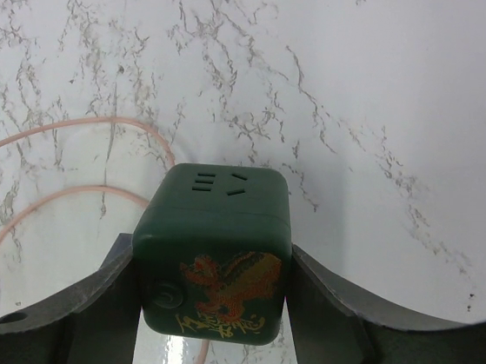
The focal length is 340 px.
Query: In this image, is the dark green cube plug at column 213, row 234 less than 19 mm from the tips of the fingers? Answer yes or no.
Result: No.
